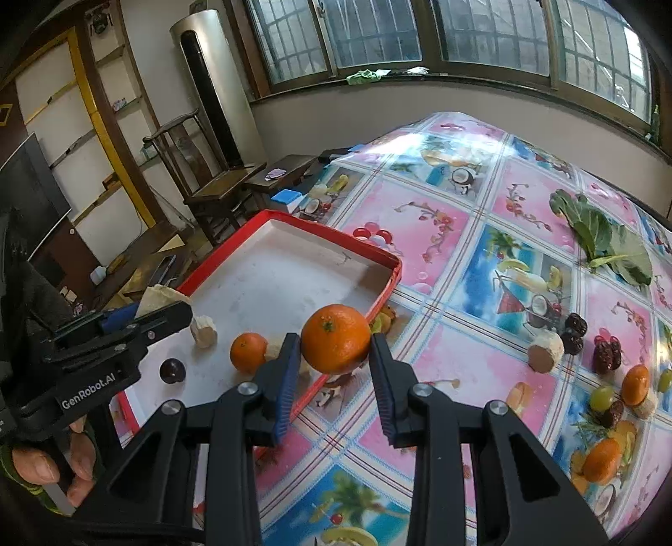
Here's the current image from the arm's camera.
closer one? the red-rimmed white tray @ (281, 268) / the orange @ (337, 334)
orange
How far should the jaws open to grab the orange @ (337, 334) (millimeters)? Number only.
32
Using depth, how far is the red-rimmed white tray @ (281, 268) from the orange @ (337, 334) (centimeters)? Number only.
19.5
